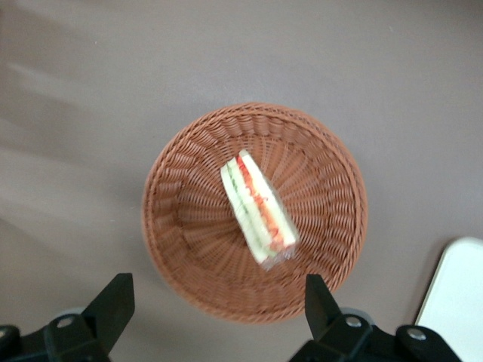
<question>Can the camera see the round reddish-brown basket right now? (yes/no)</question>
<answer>Yes</answer>
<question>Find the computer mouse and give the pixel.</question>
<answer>Not in frame</answer>
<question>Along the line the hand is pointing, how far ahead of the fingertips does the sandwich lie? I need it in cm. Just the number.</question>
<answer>17.1</answer>
